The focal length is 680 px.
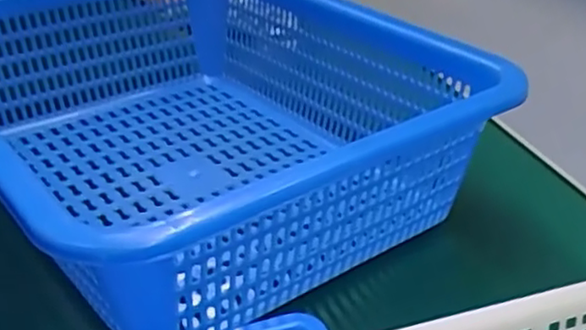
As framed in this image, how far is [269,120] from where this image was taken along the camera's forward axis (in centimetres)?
68.5

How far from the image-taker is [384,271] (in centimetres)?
50.5

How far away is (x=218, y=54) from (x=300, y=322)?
47.1 cm

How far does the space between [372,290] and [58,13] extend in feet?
1.350

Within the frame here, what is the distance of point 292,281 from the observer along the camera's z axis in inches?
17.58

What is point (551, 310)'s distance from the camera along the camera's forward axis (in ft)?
1.124

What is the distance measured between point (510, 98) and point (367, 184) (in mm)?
120

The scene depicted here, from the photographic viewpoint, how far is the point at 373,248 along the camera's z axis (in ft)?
1.618

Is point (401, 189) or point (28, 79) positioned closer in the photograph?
point (401, 189)

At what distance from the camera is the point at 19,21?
662 mm

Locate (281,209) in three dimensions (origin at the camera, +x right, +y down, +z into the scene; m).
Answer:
(-0.006, 0.026, 0.390)

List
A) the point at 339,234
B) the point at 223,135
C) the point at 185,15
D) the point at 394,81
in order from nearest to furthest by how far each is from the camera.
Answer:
the point at 339,234
the point at 394,81
the point at 223,135
the point at 185,15

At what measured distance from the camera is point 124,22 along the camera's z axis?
707 mm

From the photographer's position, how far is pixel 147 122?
68.8cm

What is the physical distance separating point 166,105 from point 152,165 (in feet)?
0.357

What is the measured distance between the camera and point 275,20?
2.300 feet

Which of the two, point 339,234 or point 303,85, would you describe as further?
point 303,85

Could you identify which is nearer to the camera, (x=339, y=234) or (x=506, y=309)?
(x=506, y=309)

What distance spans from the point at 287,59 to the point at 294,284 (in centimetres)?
31.0

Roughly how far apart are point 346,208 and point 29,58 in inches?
15.97

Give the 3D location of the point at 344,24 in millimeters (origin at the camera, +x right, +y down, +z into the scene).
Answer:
(46, -123, 607)

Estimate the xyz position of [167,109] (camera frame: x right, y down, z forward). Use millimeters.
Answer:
(-128, -56, 713)

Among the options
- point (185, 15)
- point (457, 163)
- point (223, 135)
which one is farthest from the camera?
point (185, 15)
